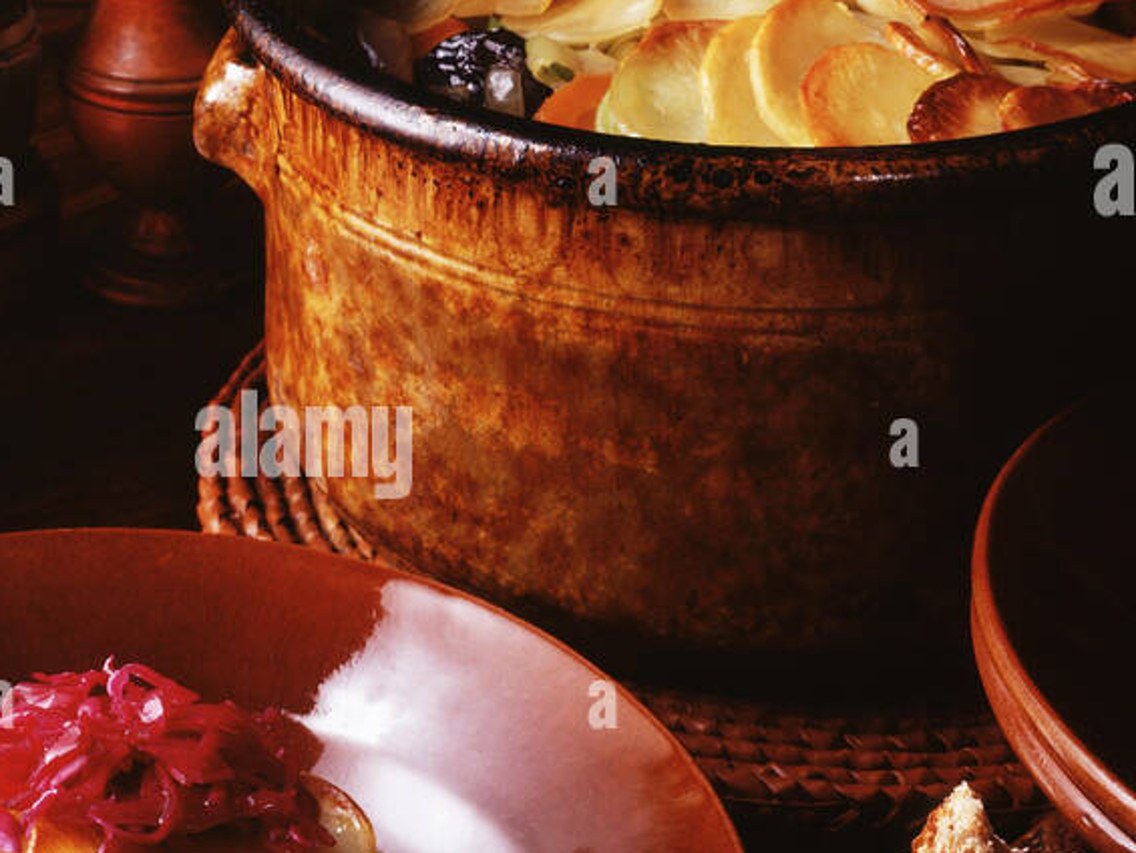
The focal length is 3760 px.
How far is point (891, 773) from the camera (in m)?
0.76
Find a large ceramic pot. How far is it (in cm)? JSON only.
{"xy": [690, 278], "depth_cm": 73.9}
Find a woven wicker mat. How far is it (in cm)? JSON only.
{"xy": [708, 725], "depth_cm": 77.6}
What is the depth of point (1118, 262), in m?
0.75
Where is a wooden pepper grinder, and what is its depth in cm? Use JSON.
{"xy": [157, 53], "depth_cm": 93.3}
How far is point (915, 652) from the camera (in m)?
0.78
